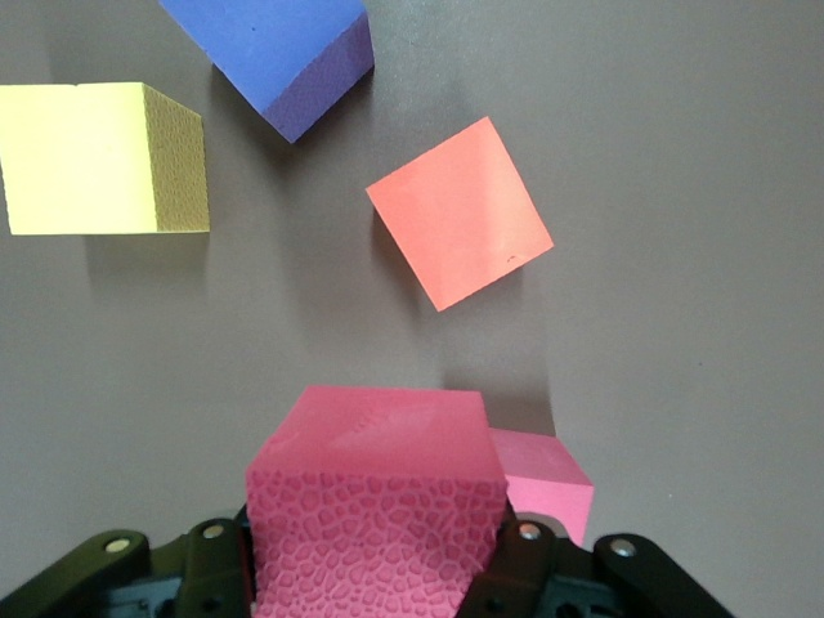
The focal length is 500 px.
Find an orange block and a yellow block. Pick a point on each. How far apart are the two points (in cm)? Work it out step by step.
Orange block: at (458, 213), depth: about 21.3 cm
Yellow block: at (101, 157), depth: about 20.5 cm
Difference across the image: about 15.0 cm
Depth difference = 21.3 - 20.5 = 0.8 cm
Total distance = sqrt(difference across the image^2 + depth difference^2) = sqrt(15.0^2 + 0.8^2) = 15.0 cm
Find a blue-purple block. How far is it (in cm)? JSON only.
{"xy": [292, 54], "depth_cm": 20.1}
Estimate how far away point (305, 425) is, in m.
0.136
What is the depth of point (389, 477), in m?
0.111
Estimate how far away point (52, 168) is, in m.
0.205
